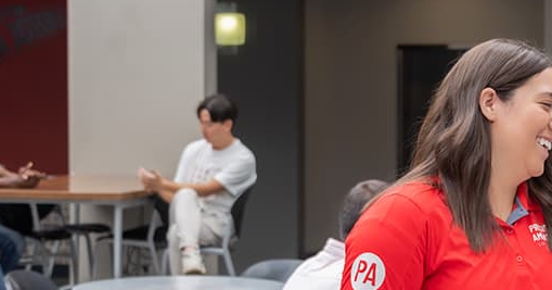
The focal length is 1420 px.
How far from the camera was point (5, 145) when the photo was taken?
13.9 metres

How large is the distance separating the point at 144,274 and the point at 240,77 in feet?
13.4

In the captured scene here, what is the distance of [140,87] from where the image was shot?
960 cm

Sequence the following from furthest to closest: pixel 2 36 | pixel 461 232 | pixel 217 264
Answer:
pixel 2 36, pixel 217 264, pixel 461 232

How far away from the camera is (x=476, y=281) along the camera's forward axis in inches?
89.4

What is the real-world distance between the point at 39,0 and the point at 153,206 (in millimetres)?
5524

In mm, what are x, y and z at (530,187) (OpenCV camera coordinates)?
(442, 73, 2450)

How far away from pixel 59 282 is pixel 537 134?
1094 centimetres

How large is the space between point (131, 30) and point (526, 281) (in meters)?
7.47

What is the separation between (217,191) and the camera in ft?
28.5

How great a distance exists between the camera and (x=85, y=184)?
8.67 meters

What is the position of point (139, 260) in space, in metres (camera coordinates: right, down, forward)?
(-0.95, 0.80, 9.87)

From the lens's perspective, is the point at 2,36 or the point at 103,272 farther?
the point at 2,36

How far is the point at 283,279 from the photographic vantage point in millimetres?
6791

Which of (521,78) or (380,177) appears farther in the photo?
(380,177)

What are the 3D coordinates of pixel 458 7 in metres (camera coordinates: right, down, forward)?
(1.82, -1.38, 14.23)

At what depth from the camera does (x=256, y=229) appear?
1414cm

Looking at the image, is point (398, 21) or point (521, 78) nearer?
point (521, 78)

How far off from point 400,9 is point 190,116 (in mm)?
5386

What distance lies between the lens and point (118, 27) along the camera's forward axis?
9595 millimetres

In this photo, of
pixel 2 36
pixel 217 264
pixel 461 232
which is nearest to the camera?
pixel 461 232

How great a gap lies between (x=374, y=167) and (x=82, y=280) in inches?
224

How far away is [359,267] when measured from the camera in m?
2.24
